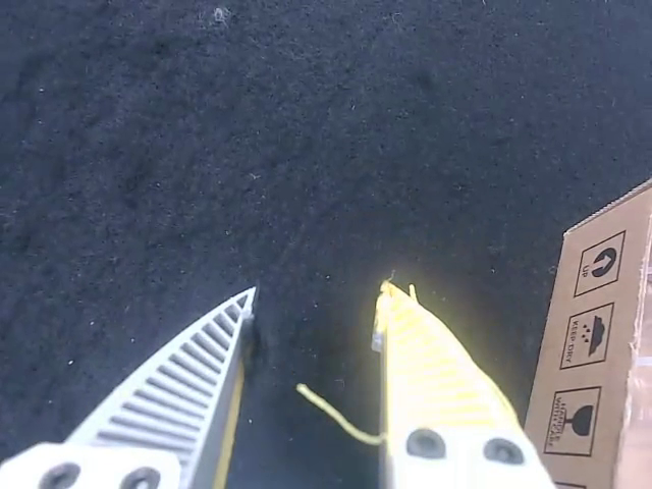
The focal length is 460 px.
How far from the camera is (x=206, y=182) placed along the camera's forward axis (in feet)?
0.593

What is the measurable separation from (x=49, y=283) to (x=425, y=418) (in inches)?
5.15

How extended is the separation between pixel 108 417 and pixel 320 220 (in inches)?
4.52

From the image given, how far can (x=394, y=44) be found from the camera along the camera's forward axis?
0.229 m

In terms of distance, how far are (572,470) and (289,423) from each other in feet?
0.283

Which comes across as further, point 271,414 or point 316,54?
point 316,54

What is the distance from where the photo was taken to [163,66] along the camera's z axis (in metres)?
0.197

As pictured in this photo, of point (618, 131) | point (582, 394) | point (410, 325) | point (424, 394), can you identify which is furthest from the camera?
point (618, 131)

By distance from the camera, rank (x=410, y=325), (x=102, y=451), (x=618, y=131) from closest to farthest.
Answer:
1. (x=102, y=451)
2. (x=410, y=325)
3. (x=618, y=131)

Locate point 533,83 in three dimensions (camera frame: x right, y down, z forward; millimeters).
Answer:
(112, -80, 238)

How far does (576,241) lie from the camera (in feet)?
0.640

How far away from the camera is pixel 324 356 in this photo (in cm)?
16.5

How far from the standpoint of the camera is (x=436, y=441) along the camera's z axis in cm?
8.0

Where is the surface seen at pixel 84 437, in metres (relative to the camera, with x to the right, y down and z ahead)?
(-0.039, 0.034, 0.079)

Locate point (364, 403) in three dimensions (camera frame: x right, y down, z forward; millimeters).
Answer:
(17, 57, 162)

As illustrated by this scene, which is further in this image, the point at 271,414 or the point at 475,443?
the point at 271,414

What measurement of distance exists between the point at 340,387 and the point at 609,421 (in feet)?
0.265

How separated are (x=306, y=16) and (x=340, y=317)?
5.77 inches

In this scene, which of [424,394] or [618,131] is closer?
[424,394]

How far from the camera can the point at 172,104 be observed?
0.627ft

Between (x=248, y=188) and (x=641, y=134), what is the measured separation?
8.14 inches

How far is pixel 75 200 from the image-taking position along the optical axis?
0.168 meters

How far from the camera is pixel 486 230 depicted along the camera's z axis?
0.649 feet
